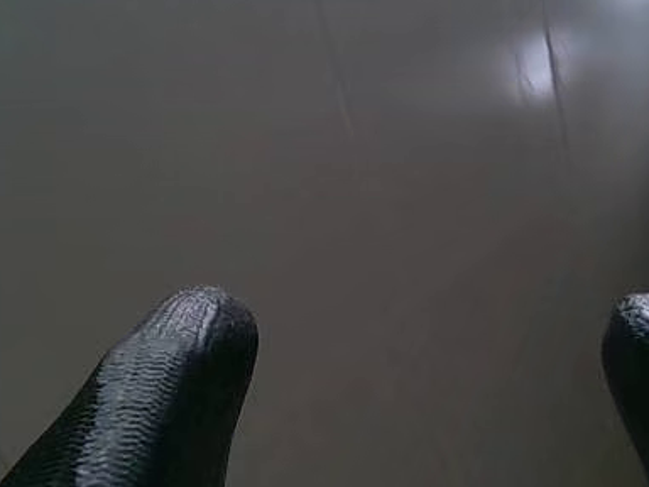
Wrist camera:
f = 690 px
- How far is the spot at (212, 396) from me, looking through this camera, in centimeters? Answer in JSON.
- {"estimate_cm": 8.2}
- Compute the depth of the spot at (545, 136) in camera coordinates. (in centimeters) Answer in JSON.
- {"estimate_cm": 45.9}
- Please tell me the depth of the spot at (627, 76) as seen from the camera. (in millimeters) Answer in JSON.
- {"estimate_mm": 529}
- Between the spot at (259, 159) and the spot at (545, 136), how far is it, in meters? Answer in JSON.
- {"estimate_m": 0.241}
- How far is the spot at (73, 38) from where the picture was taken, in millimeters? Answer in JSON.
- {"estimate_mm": 246}
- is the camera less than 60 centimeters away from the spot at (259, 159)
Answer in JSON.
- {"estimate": true}
